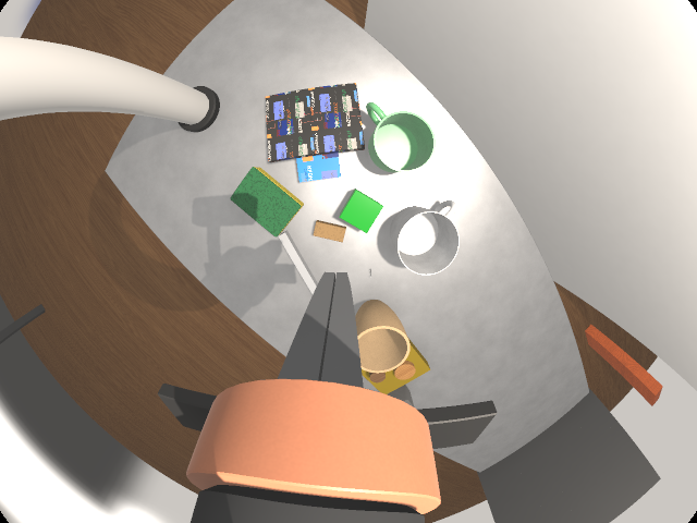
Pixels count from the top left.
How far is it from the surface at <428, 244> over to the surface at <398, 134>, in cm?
21 cm.

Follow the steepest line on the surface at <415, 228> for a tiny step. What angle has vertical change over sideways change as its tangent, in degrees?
0 degrees.

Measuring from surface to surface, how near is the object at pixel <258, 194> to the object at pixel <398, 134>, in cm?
14 cm.

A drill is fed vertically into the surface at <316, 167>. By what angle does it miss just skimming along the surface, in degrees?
90 degrees.

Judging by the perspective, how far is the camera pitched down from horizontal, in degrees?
71 degrees.

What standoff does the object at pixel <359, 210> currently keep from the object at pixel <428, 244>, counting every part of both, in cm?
3 cm.

